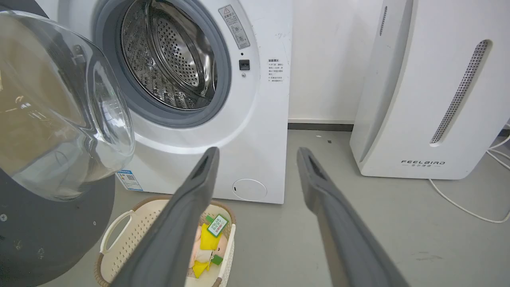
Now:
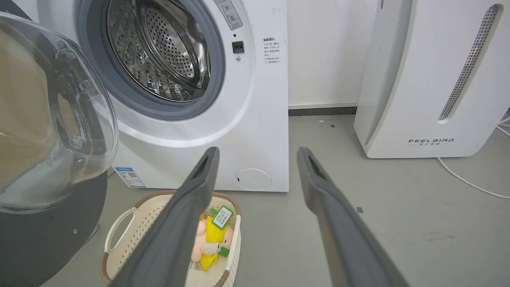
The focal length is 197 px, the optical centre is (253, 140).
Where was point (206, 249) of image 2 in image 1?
[200, 256]
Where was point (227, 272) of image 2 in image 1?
[219, 279]
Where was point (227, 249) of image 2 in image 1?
[220, 257]
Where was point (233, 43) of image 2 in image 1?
[240, 60]
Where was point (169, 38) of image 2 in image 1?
[177, 47]
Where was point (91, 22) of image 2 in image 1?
[106, 30]
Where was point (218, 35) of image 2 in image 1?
[226, 51]
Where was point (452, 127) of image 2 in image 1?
[444, 150]
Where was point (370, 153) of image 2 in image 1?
[364, 170]
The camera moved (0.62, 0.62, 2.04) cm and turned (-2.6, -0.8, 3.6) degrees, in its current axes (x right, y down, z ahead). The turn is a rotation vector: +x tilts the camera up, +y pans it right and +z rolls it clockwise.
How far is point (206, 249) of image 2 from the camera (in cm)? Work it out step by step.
Same point in image 1: (200, 256)
Lens distortion: small
With the camera's turn undone = (200, 256) rotated by (2.6, 0.8, -3.6) degrees = (211, 247)
Disparity in x = 211 − 206 = 5 px, too small to triangulate
Depth ≈ 49.0 cm
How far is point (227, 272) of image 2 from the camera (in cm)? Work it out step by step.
Same point in image 1: (219, 279)
Lens distortion: small
With the camera's turn undone = (219, 279) rotated by (2.6, 0.8, -3.6) degrees = (231, 267)
Disparity in y = 267 − 272 = -5 px, too small to triangulate
Depth ≈ 37.2 cm
